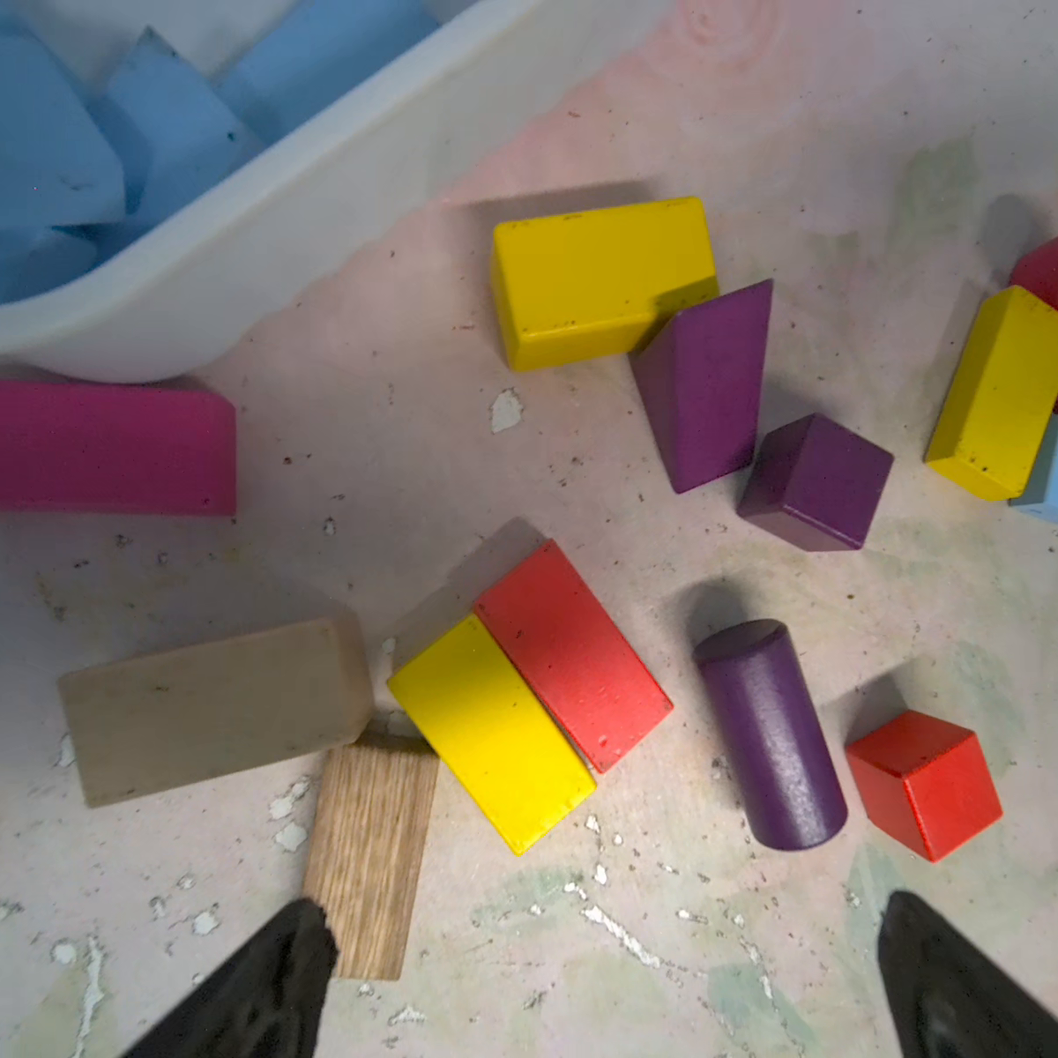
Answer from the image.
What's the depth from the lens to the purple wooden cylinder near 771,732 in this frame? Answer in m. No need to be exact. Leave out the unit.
0.17
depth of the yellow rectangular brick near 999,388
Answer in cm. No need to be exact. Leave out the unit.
20
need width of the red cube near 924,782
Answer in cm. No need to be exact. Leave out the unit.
4
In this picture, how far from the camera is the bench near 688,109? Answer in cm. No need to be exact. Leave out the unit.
19
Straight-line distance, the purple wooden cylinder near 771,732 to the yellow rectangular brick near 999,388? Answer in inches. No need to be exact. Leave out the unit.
5
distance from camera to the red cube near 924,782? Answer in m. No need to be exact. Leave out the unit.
0.18
